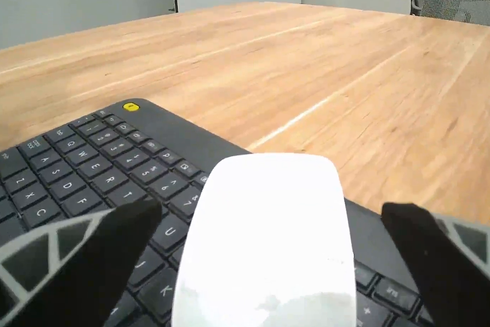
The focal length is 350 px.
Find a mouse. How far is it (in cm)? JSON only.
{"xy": [267, 276], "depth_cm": 10.3}
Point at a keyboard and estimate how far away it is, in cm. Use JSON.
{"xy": [95, 177], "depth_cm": 17.9}
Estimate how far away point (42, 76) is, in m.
0.387
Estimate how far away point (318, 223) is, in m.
0.119
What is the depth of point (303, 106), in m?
0.314
